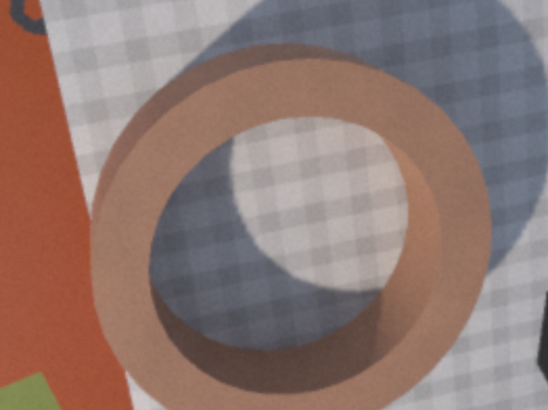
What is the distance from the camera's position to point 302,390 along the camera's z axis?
224 millimetres

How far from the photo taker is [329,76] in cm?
19.4

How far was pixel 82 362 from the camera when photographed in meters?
0.23

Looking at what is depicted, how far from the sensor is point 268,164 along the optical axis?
22.4cm

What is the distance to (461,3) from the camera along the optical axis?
22.1cm

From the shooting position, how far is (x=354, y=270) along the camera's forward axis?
0.24m
